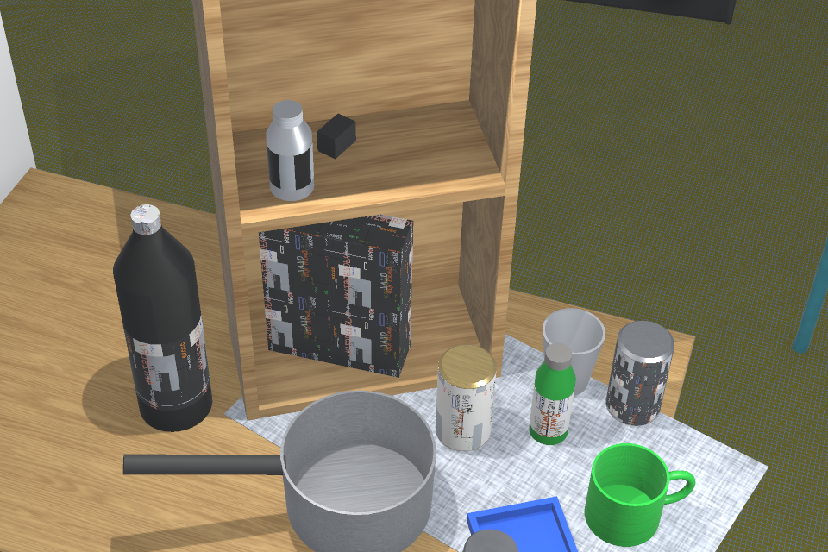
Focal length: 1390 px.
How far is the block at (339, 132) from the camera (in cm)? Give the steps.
Physical span ≈ 5.1 cm
Opposite edges: (318, 151), (353, 120)
Span in pixels = sqrt((353 - 318)^2 + (151 - 120)^2) = 47 px
Distance = focal length * physical span / span in pixels = 1390 * 5.1 / 47 = 150.8 cm
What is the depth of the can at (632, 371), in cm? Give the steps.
Physical span ≈ 6.5 cm
Opposite edges: (611, 367), (667, 379)
Span in pixels = sqrt((667 - 611)^2 + (379 - 367)^2) = 57 px
Distance = focal length * physical span / span in pixels = 1390 * 6.5 / 57 = 158.5 cm
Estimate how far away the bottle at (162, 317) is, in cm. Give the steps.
Physical span ≈ 8.7 cm
Opposite edges: (122, 324), (200, 311)
Span in pixels = sqrt((200 - 122)^2 + (324 - 311)^2) = 79 px
Distance = focal length * physical span / span in pixels = 1390 * 8.7 / 79 = 153.1 cm
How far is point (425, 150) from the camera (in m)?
1.52
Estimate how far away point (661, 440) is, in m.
1.65
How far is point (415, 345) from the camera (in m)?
1.73
